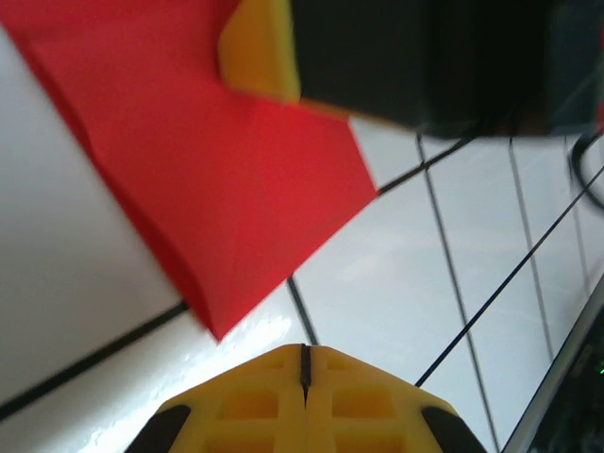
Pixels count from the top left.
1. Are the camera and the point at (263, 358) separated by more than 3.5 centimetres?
yes
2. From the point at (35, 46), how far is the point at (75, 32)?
approx. 1.1 centimetres
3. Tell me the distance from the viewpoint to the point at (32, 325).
approx. 9.4 centimetres
